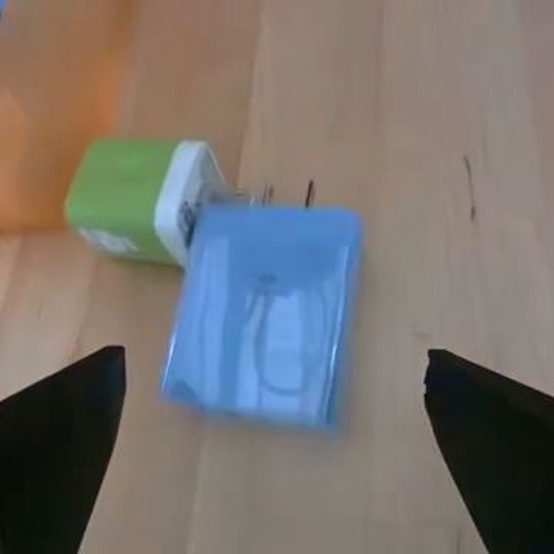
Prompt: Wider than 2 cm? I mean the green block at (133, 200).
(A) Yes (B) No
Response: (A)

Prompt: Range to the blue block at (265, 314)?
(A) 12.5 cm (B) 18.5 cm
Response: (A)

